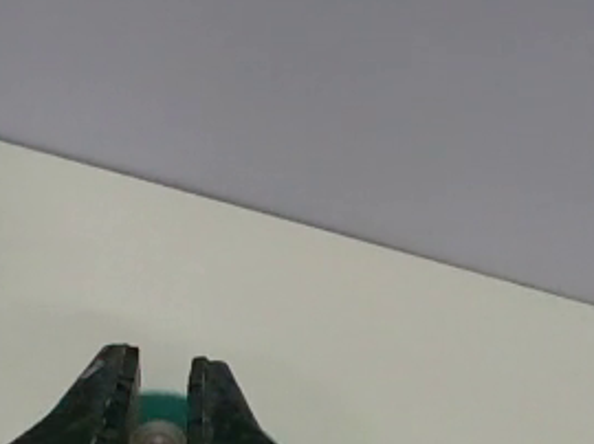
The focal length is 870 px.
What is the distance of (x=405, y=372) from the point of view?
0.49 meters

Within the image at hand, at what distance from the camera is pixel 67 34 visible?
0.42 metres

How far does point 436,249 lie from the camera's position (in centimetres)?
51.6

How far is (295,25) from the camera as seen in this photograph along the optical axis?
386mm

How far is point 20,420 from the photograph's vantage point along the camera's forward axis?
434 mm

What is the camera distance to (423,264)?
1.720 feet

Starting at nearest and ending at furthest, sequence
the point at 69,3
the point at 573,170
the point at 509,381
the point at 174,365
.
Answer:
the point at 69,3 < the point at 573,170 < the point at 174,365 < the point at 509,381

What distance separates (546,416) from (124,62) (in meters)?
0.30

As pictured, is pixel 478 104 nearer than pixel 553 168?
Yes

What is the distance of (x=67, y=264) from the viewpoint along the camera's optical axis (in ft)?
1.58

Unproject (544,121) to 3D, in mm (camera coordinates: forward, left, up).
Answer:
(408, -111, 44)

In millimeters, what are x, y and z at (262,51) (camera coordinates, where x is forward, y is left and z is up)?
(404, 16, 78)

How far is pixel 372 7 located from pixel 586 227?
182mm

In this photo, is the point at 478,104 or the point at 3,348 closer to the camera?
the point at 478,104

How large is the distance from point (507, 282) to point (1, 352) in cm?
29.6

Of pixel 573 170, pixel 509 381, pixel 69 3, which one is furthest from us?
pixel 509 381

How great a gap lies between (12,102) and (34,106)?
0.043ft

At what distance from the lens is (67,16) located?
0.41 meters

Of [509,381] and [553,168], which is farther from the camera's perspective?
[509,381]

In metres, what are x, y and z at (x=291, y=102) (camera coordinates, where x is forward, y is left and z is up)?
(0.430, 0.004, 0.058)

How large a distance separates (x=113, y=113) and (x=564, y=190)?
0.24 metres

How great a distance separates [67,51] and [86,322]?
0.479 feet

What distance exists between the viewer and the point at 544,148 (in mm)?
423
